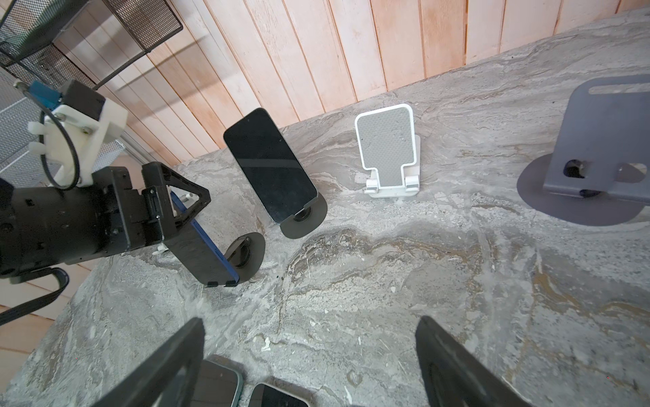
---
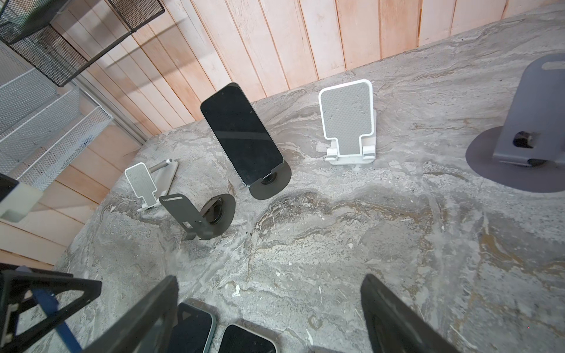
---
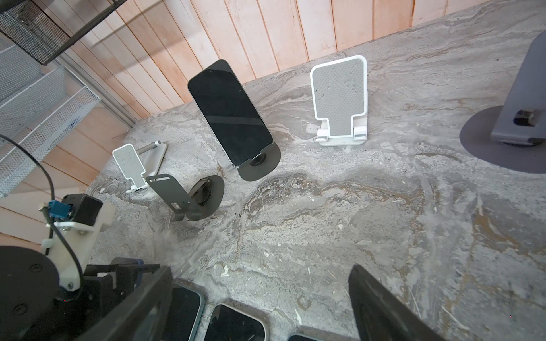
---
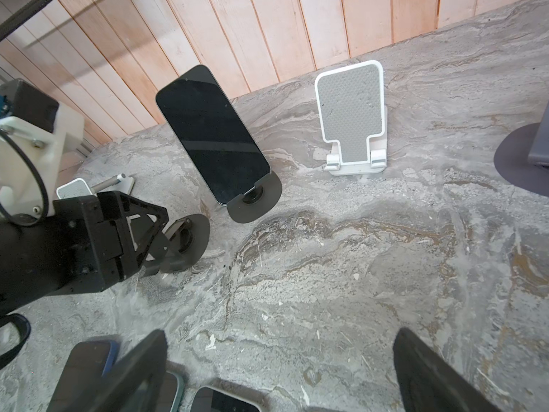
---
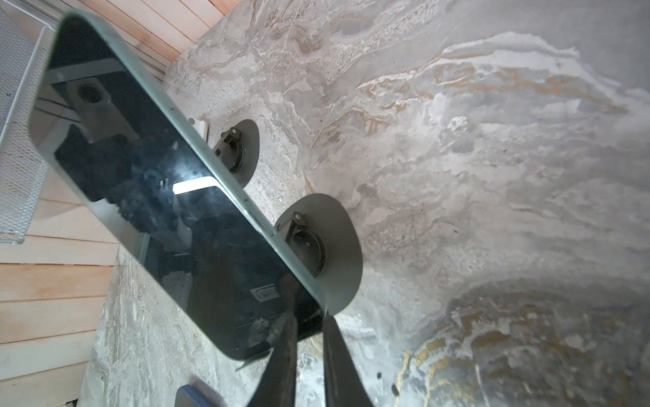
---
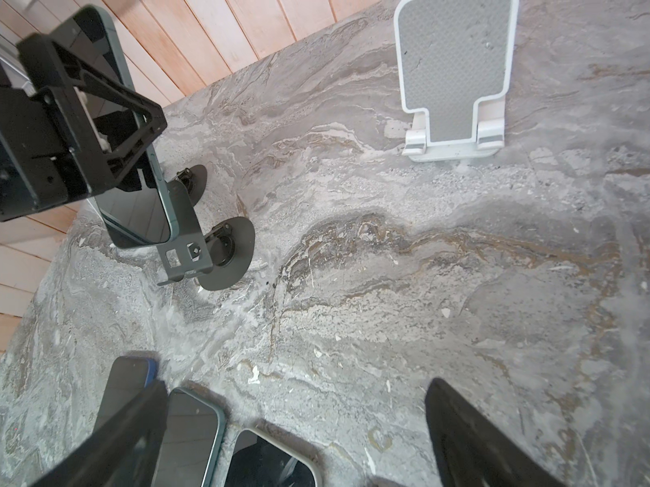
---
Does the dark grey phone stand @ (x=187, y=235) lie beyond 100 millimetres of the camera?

yes

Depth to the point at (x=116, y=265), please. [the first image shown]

About 531 millimetres.

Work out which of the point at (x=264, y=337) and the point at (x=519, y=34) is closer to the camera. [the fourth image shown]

The point at (x=264, y=337) is the nearer one.

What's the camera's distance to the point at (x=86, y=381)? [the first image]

I'd estimate 352 millimetres.

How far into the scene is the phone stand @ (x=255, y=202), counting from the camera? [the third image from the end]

I'd estimate 324 millimetres.

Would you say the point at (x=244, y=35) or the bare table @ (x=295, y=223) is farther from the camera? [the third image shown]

I'd go with the point at (x=244, y=35).

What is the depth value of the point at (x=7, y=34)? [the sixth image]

Maybe 465 millimetres.

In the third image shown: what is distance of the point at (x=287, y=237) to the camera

It's roughly 240 millimetres from the lens.

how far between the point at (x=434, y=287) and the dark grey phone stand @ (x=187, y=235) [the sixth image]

202 millimetres or so.

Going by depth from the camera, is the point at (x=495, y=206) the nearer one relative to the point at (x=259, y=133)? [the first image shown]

yes

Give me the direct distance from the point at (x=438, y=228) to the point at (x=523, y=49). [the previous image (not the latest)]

About 92 millimetres.

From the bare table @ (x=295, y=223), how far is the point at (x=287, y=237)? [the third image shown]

That's roughly 20 millimetres.

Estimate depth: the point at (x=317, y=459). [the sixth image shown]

Maybe 183 millimetres.

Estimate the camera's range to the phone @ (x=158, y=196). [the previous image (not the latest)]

Estimated at 95 millimetres.

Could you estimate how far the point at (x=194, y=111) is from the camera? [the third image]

Looks like 568 millimetres.

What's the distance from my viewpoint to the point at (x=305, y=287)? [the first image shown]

About 283 millimetres.

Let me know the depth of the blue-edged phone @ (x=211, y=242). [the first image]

Maybe 272 millimetres.

